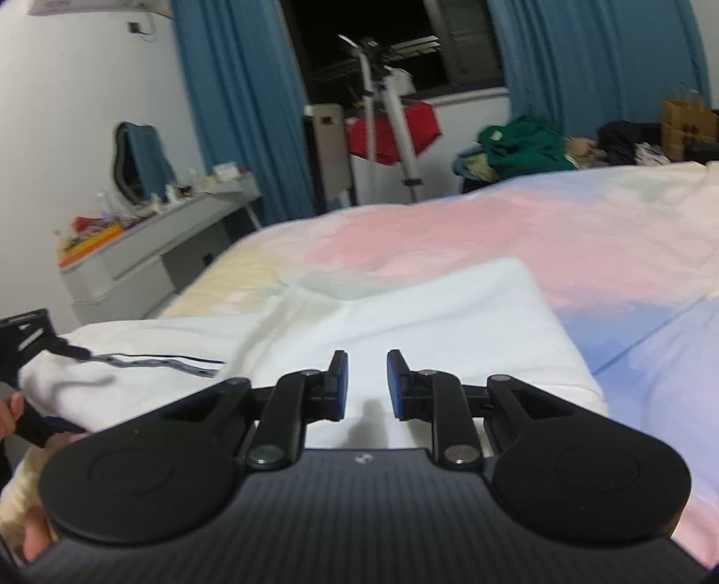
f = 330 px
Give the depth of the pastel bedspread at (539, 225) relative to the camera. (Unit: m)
0.45

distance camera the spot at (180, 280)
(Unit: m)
1.80

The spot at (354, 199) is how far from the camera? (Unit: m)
1.48

